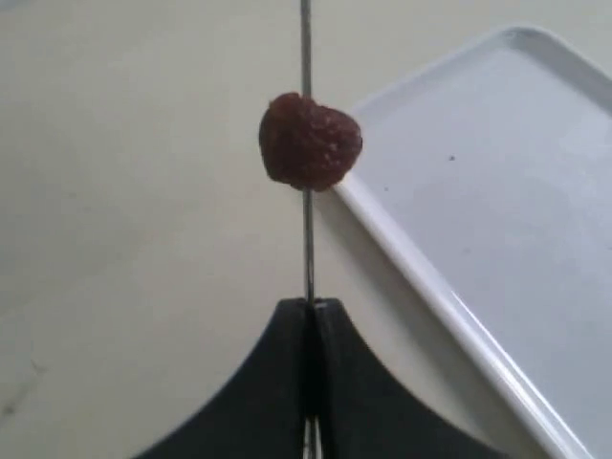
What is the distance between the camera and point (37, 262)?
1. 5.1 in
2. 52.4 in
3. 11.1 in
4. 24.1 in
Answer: 3
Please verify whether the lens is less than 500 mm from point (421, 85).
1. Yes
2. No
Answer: 1
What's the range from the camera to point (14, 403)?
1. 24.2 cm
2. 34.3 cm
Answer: 1
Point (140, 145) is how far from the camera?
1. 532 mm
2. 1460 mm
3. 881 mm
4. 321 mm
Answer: 4
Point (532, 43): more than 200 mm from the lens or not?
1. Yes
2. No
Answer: 1
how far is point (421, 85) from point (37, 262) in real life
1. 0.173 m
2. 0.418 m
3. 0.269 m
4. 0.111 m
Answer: 3
